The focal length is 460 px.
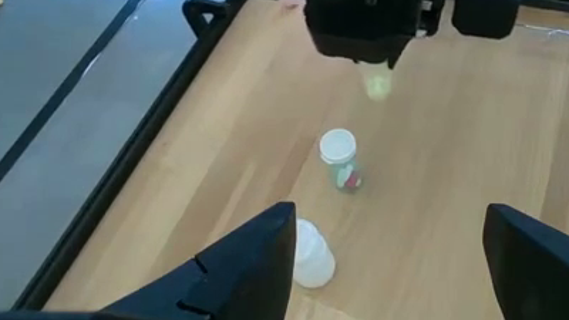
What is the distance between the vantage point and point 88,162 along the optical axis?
182.9cm

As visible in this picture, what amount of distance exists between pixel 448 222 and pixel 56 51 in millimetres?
2267

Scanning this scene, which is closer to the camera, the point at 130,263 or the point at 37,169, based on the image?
the point at 130,263

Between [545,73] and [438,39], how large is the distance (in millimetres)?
105

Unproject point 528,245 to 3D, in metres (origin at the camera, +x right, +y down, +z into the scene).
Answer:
(0.044, 0.016, 0.078)

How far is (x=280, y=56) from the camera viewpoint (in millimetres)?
677

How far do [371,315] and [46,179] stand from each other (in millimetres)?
1780

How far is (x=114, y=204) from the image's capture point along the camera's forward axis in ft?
2.02

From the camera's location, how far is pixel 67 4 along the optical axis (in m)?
2.39

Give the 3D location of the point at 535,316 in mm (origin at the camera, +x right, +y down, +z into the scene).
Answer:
(45, 28, 78)

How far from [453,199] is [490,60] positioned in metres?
0.15

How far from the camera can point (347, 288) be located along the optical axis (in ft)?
1.11

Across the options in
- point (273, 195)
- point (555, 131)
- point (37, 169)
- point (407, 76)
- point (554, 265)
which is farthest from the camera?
point (37, 169)

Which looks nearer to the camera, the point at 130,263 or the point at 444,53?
the point at 444,53

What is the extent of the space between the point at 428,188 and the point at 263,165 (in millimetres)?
267

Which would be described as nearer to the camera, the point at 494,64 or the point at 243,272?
the point at 243,272

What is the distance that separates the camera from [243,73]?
2.217ft

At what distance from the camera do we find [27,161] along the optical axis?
1912 millimetres

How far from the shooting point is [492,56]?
40.8 centimetres

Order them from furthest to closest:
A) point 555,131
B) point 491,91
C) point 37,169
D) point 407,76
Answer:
point 37,169 → point 407,76 → point 491,91 → point 555,131

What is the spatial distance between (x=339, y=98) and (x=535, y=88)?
0.580ft

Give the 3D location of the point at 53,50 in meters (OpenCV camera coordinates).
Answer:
(-1.036, -0.500, 2.233)

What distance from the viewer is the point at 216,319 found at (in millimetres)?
63
